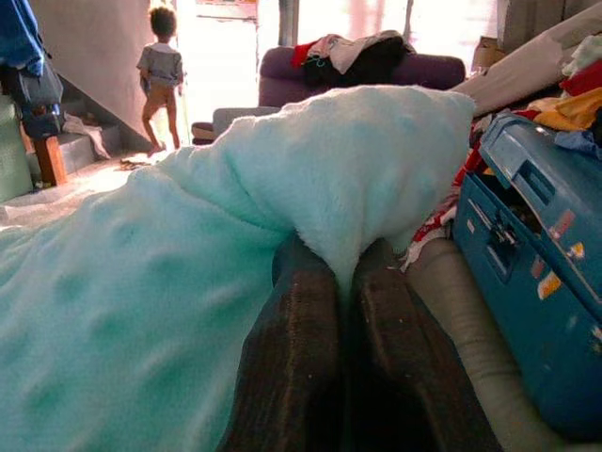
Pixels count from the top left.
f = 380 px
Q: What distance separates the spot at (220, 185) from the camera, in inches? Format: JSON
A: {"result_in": 4.4}
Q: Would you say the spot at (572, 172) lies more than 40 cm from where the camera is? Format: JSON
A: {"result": true}
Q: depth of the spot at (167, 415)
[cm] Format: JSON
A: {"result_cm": 7.9}
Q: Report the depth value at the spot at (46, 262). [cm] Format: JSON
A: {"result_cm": 11.2}
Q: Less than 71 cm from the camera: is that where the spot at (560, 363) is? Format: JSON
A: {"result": true}
